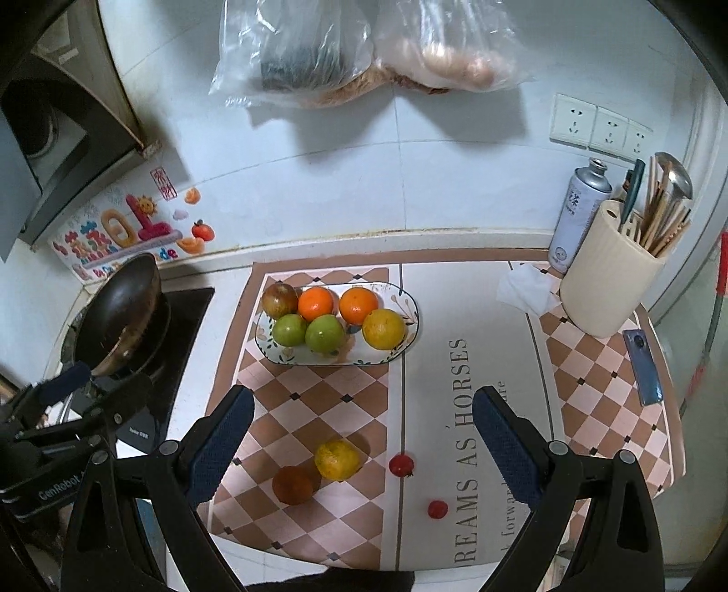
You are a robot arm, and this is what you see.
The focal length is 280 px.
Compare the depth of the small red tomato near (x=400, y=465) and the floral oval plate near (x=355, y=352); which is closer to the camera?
The small red tomato is nearer the lens.
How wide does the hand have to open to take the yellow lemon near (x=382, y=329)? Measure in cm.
Approximately 6.0 cm.
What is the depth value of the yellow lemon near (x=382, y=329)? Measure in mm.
Close to 391 mm.
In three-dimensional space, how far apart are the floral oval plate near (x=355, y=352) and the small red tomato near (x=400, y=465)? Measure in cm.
Approximately 18.8 cm.
